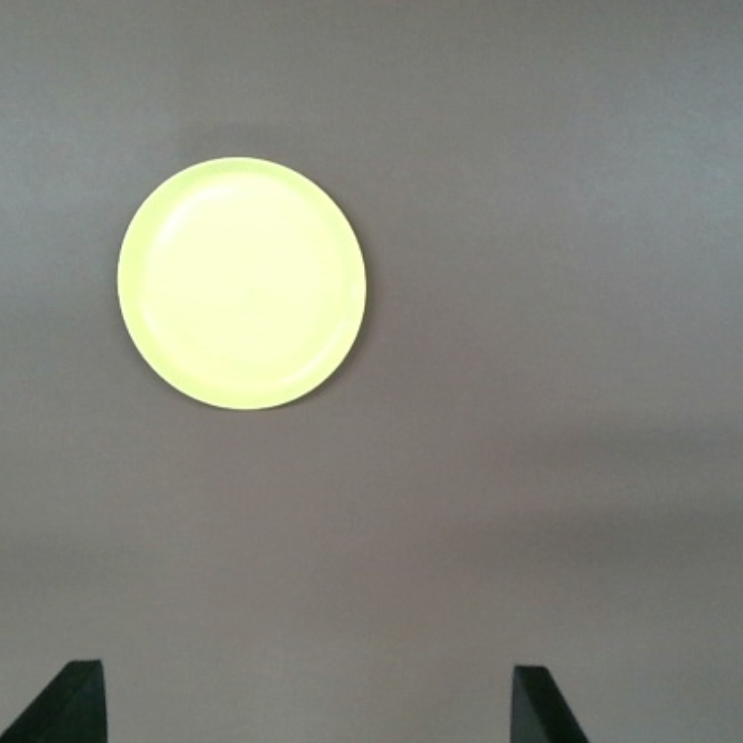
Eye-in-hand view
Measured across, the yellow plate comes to 186 mm.
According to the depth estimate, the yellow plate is 526 mm from the camera.
